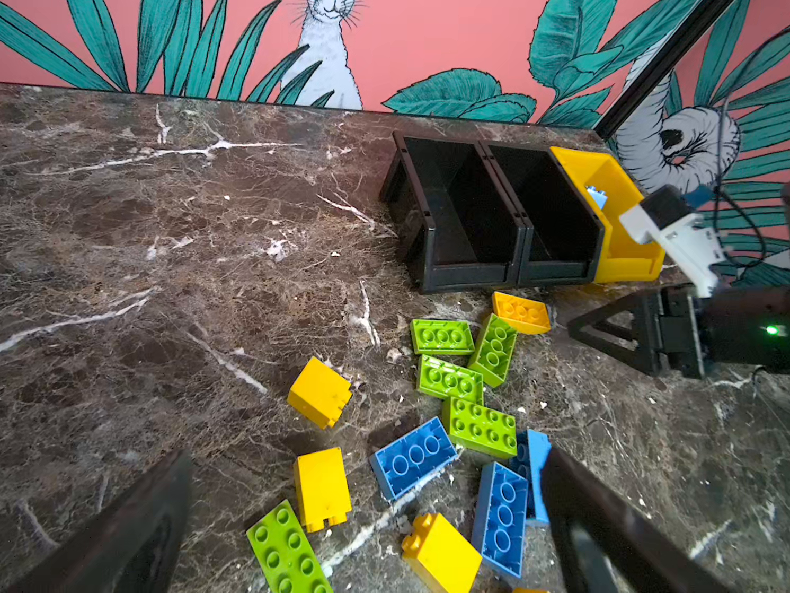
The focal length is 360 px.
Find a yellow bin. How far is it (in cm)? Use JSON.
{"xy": [629, 262], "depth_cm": 46.6}
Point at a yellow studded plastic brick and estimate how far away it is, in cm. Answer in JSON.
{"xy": [321, 483], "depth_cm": 24.8}
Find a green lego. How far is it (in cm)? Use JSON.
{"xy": [283, 549], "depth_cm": 23.9}
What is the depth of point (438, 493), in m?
0.30
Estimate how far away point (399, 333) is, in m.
0.37
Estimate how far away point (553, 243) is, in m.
0.49
